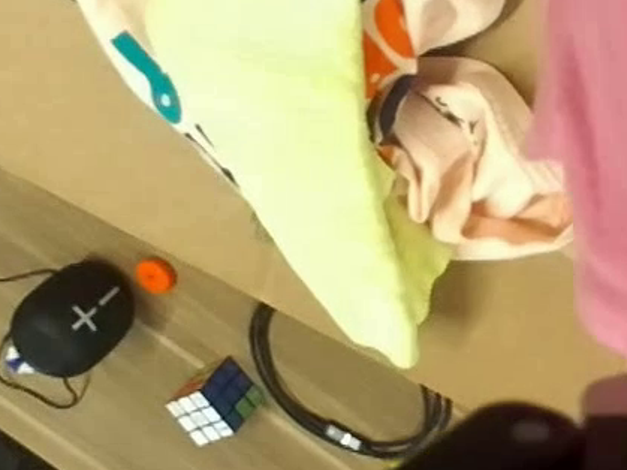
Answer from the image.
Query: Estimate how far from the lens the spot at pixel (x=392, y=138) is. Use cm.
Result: About 52.3 cm.
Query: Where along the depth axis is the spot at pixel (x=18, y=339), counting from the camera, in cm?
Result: About 113.5 cm.
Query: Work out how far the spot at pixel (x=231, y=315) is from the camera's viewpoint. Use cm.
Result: About 114.1 cm.
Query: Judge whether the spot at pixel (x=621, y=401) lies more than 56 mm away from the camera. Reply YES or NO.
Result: YES.
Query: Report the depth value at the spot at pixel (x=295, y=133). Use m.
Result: About 0.509 m.
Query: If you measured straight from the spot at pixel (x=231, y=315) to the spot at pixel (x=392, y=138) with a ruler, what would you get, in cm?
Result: About 64.2 cm.
